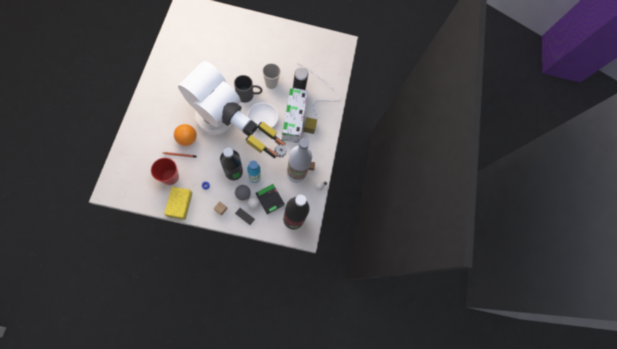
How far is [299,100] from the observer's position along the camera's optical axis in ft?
4.49

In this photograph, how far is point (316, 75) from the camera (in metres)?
1.49

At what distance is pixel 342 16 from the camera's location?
2.68 meters

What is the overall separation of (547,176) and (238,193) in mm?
1444

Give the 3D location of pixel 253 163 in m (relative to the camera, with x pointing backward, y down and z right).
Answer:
(-1.203, -0.038, -0.185)

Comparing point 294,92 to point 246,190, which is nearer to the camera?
point 246,190

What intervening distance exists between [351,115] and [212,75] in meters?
1.43

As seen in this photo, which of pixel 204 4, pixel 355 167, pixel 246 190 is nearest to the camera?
pixel 246 190

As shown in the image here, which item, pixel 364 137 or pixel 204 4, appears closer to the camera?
pixel 204 4

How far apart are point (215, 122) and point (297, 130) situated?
1.021 feet

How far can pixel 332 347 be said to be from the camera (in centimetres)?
197.9

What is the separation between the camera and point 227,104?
115.6cm

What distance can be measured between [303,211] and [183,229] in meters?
1.24

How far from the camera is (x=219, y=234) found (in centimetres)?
209.8

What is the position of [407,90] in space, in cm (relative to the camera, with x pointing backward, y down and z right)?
(-174.8, -41.0, 48.1)

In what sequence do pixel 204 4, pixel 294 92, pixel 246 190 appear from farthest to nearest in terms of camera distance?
pixel 204 4
pixel 294 92
pixel 246 190

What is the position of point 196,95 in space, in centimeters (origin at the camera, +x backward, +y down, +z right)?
(-110.9, -24.4, -34.8)

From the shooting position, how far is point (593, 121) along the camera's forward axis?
4.911 feet

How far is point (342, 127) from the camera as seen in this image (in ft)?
7.86

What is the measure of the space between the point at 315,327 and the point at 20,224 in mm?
1745

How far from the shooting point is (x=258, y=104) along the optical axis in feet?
4.58

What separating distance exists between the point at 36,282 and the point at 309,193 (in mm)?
1654
